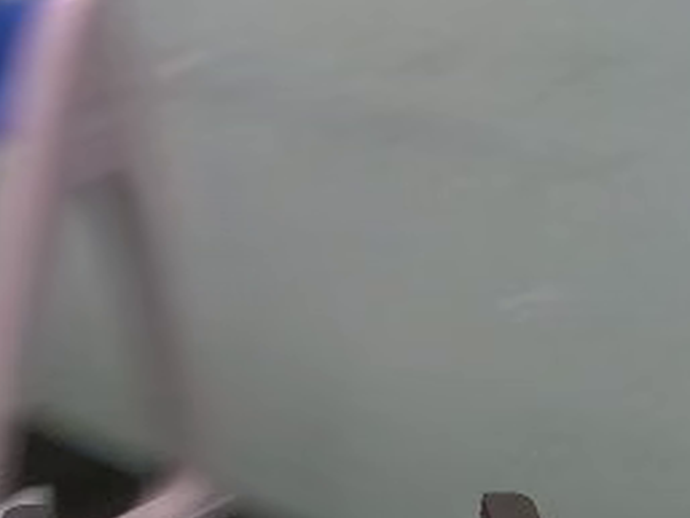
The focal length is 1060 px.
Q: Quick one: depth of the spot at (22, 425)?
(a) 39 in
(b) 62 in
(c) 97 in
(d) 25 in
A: d
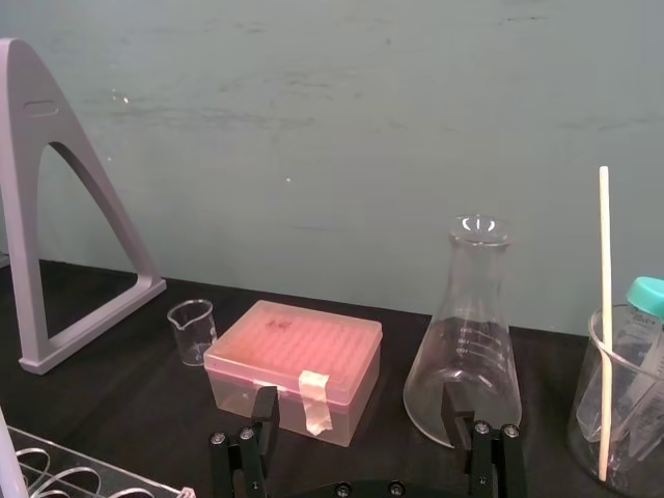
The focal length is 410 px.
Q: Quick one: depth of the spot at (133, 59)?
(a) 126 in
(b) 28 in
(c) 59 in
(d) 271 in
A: b
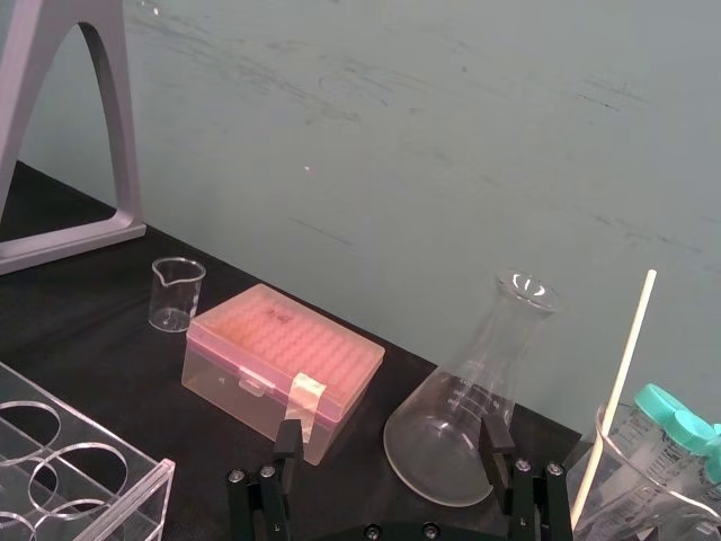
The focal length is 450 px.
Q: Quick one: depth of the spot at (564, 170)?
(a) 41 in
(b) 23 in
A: b
